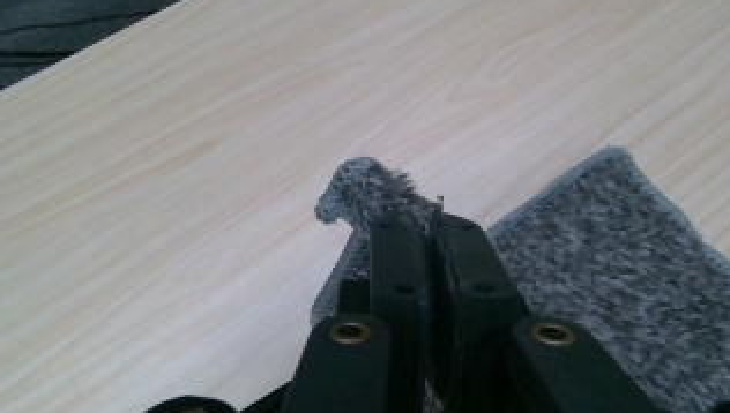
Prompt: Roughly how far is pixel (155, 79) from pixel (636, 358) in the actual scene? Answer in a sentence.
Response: The distance is about 279 millimetres.

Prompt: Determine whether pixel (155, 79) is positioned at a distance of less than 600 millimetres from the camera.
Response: Yes.

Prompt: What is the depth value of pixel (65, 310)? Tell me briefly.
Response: Roughly 224 millimetres.

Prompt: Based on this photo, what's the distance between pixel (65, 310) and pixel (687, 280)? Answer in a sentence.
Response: It's about 266 millimetres.

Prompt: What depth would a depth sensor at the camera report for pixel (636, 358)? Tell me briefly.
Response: Looks like 184 millimetres.

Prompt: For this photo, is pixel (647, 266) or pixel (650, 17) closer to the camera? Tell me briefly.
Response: Pixel (647, 266).

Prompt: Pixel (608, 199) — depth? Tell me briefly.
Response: Maybe 218 millimetres.

